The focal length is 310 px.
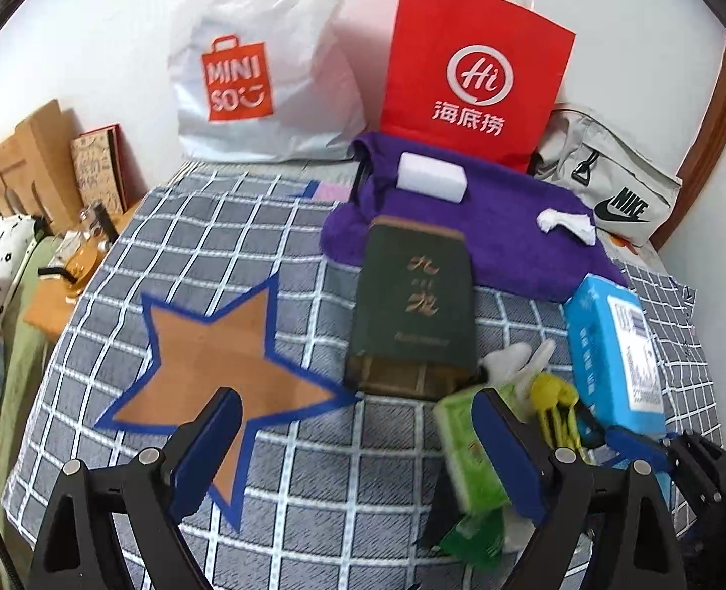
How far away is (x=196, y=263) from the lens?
10.15 inches

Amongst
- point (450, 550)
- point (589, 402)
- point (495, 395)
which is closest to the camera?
point (495, 395)

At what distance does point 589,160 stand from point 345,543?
547 mm

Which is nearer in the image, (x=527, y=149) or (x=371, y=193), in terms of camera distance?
(x=371, y=193)

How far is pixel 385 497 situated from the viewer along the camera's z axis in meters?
0.166

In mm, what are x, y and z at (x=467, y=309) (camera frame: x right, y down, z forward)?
(67, 9, 189)

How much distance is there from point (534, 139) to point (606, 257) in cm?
18.8

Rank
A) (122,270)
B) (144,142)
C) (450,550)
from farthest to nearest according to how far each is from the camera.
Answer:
(144,142) → (122,270) → (450,550)

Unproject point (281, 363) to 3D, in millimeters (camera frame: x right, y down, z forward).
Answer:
(-59, 49, 214)

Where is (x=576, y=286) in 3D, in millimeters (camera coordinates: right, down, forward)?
(218, -11, 261)

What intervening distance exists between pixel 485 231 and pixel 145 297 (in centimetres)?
35.7

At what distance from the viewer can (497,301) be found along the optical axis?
27.6 cm

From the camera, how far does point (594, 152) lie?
33.6 cm

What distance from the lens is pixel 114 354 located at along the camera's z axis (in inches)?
7.37

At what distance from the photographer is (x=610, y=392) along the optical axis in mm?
176

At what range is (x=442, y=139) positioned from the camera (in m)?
0.375

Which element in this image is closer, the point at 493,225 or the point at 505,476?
the point at 505,476

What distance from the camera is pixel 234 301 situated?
23.9 centimetres

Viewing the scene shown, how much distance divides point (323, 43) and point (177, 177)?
25.2 centimetres

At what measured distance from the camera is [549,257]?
32.5cm

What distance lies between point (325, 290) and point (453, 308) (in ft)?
0.364

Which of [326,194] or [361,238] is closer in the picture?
[361,238]

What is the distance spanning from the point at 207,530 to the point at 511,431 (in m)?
0.188
